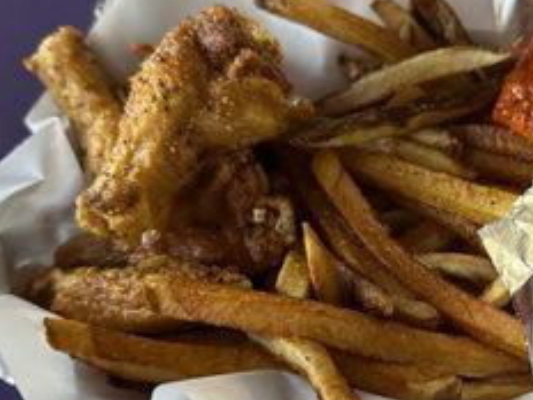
1. Between point 3,74 and the pile of french fries seen at 348,231, what's closest to the camera?
pile of french fries seen at 348,231
2. Tell me the distance from the camera to the golden french fry seen at 322,327. Measure in cm. Roughly is fine. Just the number.
40
3. From where the camera stands, is point 12,327 or point 49,152 closer?
point 12,327
4. How much distance separates the camera from the chicken wing flat seen at 187,120? Measure in cm. Roughly is fine. Just the number.
41
5. If you measured straight from the golden french fry seen at 322,327 to the pile of french fries seen at 348,231 with a ruler, what would you get? Measure in cm. Roughly is fine. Just the number.
5
6. What depth would a depth sensor at the camera report for point 469,309? Measure in cm. Roughly is fine. Just the number.
41
